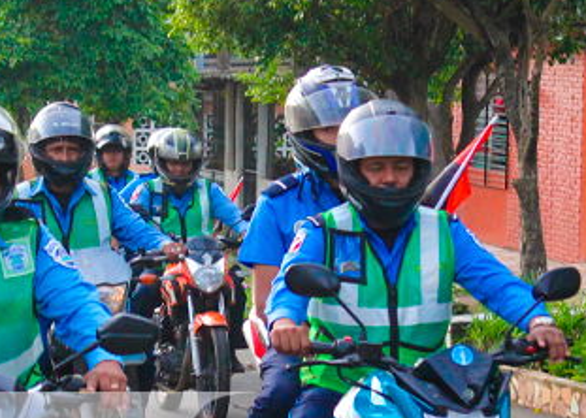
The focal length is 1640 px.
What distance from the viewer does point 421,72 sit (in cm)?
1902

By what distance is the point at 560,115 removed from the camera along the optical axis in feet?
74.4

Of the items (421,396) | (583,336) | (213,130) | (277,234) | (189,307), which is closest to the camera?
(421,396)

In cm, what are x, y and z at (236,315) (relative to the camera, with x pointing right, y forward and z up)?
(-37, 1077, -70)

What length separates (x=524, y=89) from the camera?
15.9 meters

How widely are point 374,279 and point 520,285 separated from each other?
0.46m

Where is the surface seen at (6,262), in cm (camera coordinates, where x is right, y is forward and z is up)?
(-81, 463, -15)

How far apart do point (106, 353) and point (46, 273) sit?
296 mm

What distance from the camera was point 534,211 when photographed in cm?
1539

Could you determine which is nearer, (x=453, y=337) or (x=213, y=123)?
(x=453, y=337)

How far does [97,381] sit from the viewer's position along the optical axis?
169 inches

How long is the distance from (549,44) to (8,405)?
590 inches

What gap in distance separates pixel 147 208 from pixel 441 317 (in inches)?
244

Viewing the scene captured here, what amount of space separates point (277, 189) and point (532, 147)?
29.7 ft

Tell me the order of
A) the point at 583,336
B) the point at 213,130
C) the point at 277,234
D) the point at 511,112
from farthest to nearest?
the point at 213,130 > the point at 511,112 > the point at 583,336 > the point at 277,234

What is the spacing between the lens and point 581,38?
19.0 metres

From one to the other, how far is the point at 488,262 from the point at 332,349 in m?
0.79

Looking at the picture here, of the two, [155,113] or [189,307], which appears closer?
[189,307]

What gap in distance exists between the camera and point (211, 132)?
42.0m

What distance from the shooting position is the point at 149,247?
8.88 metres

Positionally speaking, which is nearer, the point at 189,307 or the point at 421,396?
the point at 421,396

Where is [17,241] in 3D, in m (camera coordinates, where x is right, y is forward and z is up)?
(-0.79, 4.67, -0.09)

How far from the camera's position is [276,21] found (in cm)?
1874
